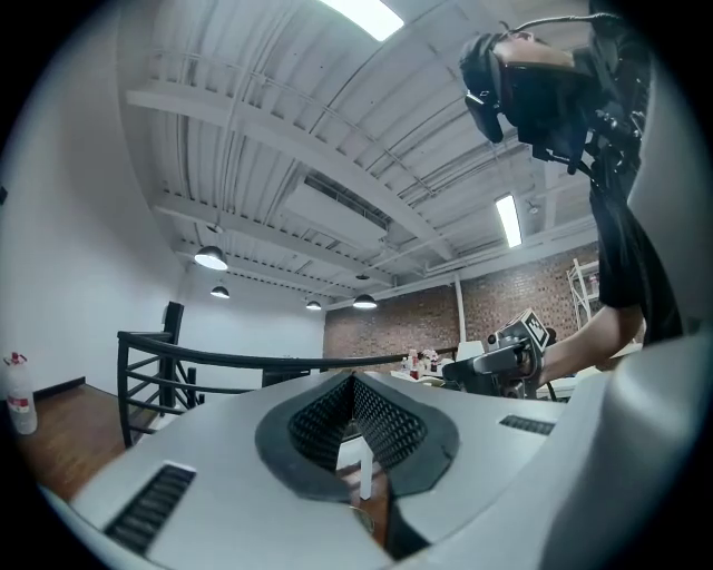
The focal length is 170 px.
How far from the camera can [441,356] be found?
10.264ft

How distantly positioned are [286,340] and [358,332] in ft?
8.25

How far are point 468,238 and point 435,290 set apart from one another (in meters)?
1.38

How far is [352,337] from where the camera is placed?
5.40 metres

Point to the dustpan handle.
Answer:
(363, 474)

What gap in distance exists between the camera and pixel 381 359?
5.292 feet

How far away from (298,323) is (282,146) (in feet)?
18.38

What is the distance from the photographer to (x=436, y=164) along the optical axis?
159.9 centimetres

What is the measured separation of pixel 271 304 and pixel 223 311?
157.6cm

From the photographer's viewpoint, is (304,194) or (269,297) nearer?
(304,194)

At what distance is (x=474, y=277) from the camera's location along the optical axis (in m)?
3.13

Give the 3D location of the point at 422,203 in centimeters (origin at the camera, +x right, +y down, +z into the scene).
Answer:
(96.4, -114.8, 218.8)

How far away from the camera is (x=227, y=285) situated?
462.7cm

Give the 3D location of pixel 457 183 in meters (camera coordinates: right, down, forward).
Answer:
(1.299, -1.279, 1.773)

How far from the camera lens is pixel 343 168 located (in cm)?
152.9

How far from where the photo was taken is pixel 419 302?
13.108 feet

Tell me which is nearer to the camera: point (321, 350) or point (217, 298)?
point (217, 298)

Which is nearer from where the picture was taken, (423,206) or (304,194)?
(304,194)
